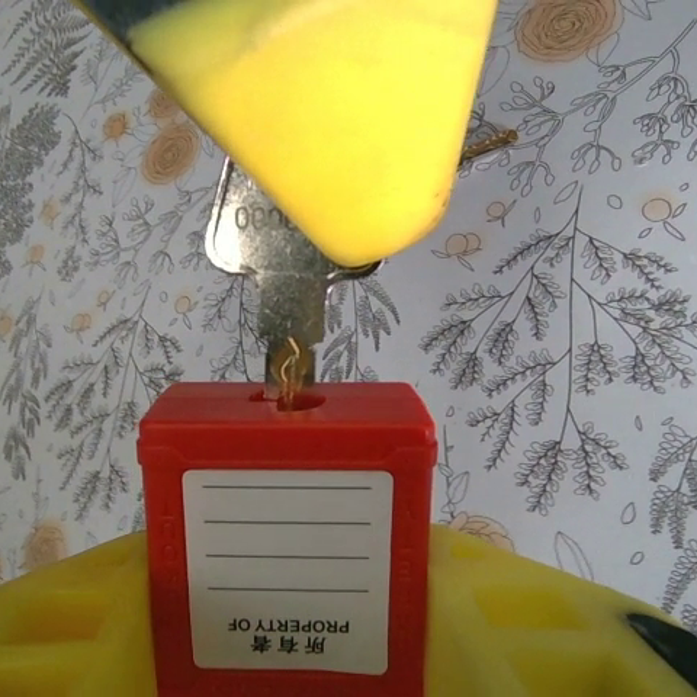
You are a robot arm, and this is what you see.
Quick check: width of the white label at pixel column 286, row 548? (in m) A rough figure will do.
0.03
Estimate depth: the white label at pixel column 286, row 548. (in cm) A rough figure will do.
7
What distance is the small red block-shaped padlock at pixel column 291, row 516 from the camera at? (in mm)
72
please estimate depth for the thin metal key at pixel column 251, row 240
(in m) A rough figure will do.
0.08
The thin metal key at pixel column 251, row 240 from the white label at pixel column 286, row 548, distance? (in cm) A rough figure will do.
4
